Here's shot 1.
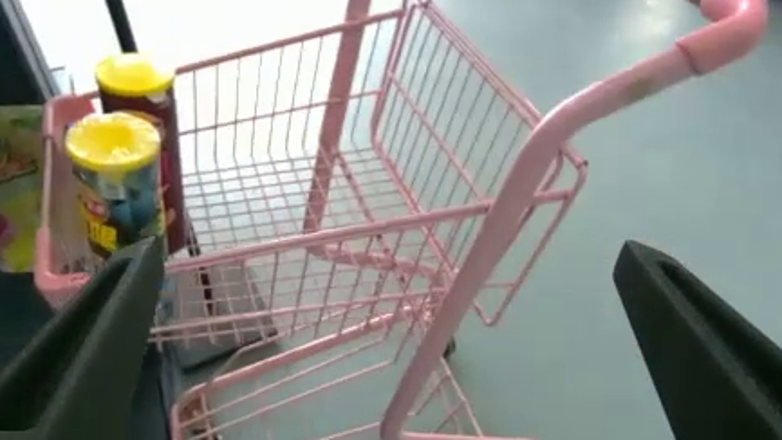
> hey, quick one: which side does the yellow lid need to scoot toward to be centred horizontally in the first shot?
right
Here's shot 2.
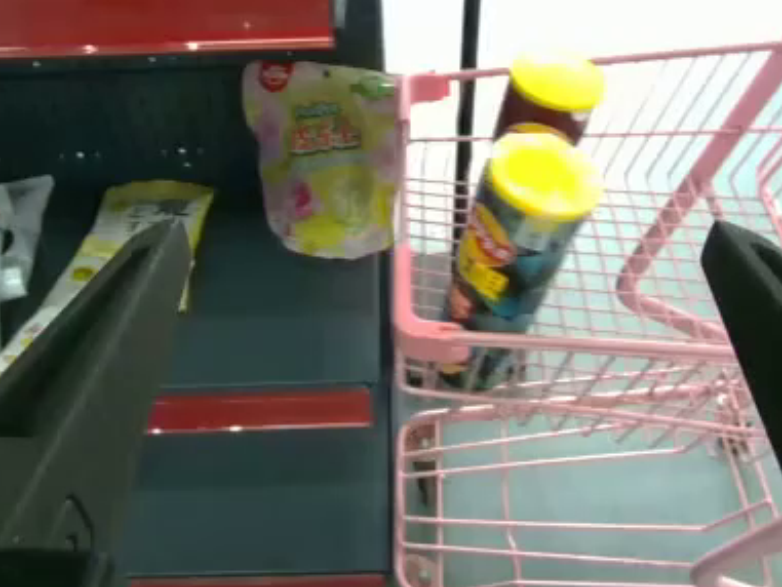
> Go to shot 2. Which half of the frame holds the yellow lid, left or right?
right
